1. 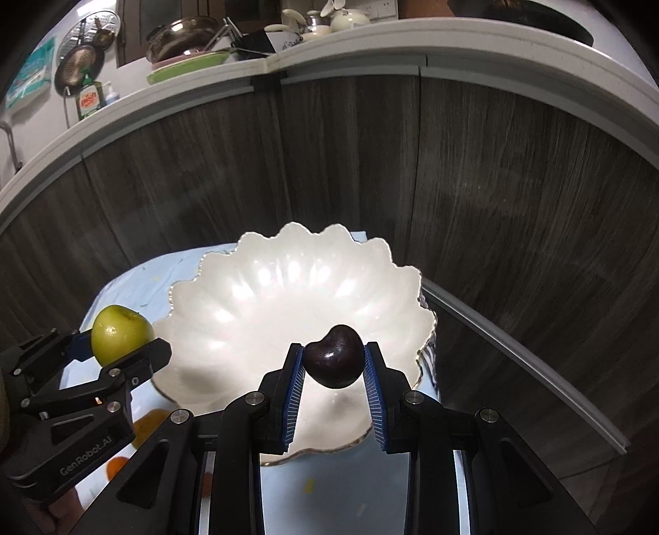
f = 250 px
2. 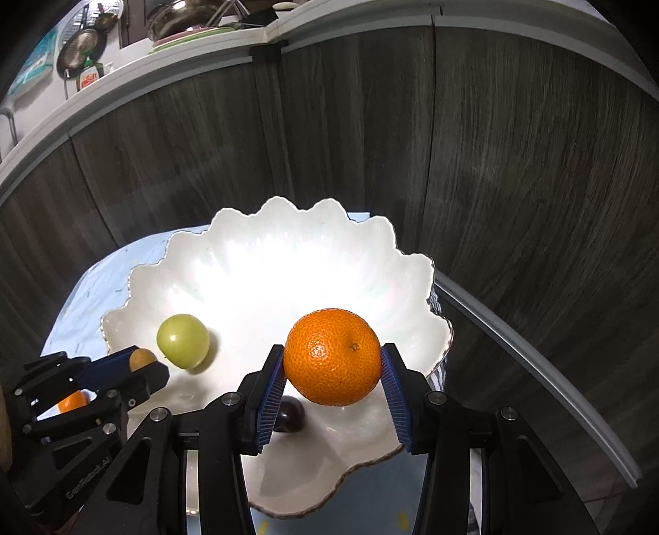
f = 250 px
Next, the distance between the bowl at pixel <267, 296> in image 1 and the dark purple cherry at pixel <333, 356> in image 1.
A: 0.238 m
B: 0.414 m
A
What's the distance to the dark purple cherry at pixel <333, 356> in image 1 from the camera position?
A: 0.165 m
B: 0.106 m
B
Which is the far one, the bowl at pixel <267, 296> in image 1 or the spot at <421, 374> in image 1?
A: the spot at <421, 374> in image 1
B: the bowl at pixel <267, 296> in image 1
B
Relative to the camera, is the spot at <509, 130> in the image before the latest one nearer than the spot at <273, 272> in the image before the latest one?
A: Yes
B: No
A
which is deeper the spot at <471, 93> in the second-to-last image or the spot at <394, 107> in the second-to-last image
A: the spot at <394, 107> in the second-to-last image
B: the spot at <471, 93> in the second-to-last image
A
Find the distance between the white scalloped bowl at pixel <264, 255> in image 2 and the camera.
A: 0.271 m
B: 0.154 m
A
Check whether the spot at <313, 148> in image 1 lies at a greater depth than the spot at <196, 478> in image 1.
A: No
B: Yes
B
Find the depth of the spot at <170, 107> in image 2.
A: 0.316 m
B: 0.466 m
A
